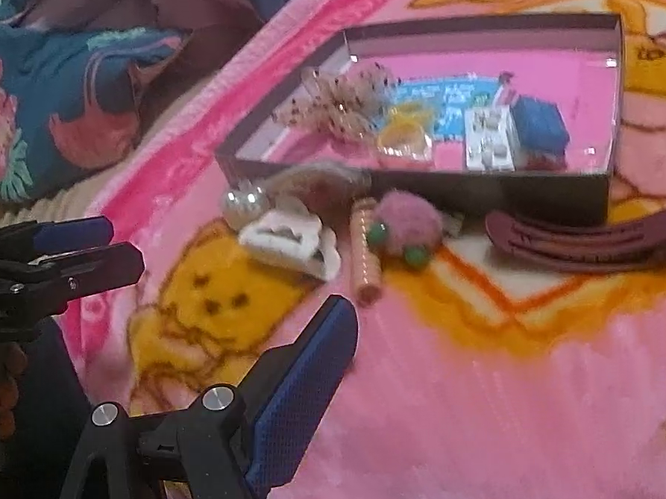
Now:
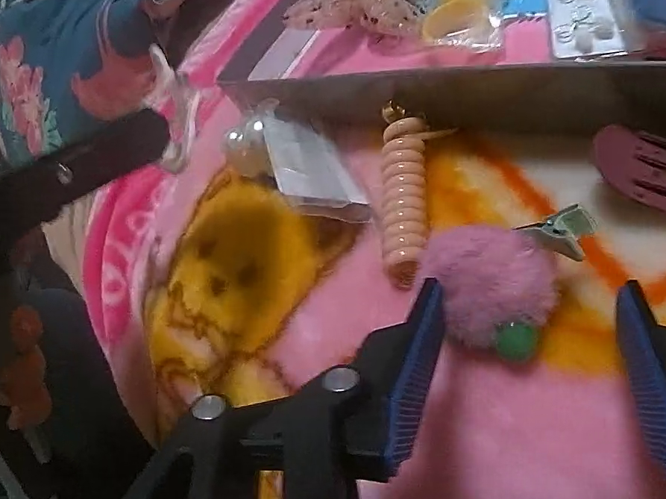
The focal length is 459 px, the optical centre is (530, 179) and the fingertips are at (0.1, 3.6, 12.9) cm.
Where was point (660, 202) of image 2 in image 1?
[527, 255]
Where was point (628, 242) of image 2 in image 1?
[506, 278]
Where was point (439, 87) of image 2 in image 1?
[387, 180]
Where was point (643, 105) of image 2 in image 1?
[521, 200]
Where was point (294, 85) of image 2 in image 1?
[273, 167]
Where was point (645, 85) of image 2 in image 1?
[521, 188]
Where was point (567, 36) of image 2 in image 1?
[476, 154]
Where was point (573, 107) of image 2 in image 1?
[479, 198]
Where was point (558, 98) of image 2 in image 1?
[469, 192]
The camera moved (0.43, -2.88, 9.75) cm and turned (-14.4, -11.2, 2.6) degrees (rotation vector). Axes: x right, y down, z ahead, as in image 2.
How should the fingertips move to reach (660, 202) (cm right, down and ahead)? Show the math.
In image 1: (527, 255)
Lens distortion: small
Corrected for the turn = (527, 255) rotated by (14.4, 11.2, -2.6) degrees = (619, 137)
Disparity in y = 137 − 202 = -65 px
Pixels from centre = 137 − 179 = -42 px
Depth = (focal length × move down − pixels from centre × move ahead) / disparity = (459 × (-2.88) − (-42) × 9.75) / (-65) = (-1321.92 − (-409.5)) / (-65) = -912.42 / (-65) = 14.0 cm
Right of the camera = (x − centre x) × depth / focal length = (660 − 530) × 14.0 / 459 = 4.0 cm
Down from the camera = (y − centre y) × depth / focal length = (202 − 179) × 14.0 / 459 = 0.7 cm
Offset = (right, down, depth) − fingertips = (4.0, 0.7, 14.0) − (0.1, 3.6, 12.9) = (3.9, -2.9, 1.1) cm
Is that point where the fingertips would close? no
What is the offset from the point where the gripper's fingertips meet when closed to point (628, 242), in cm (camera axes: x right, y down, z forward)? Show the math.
In image 1: (506, 278)
Lens distortion: small
Corrected for the turn = (506, 278) rotated by (14.4, 11.2, -2.6) degrees = (598, 160)
Disparity in y = 160 − 242 = -82 px
Pixels from centre = 160 − 179 = -19 px
Depth = (focal length × move down − pixels from centre × move ahead) / disparity = (459 × (-2.88) − (-19) × 9.75) / (-82) = (-1321.92 − (-185.25)) / (-82) = -1136.67 / (-82) = 13.9 cm
Right of the camera = (x − centre x) × depth / focal length = (628 − 530) × 13.9 / 459 = 3.0 cm
Down from the camera = (y − centre y) × depth / focal length = (242 − 179) × 13.9 / 459 = 1.9 cm
Offset = (right, down, depth) − fingertips = (3.0, 1.9, 13.9) − (0.1, 3.6, 12.9) = (2.9, -1.7, 1.0) cm
Is that point where the fingertips would close? maybe
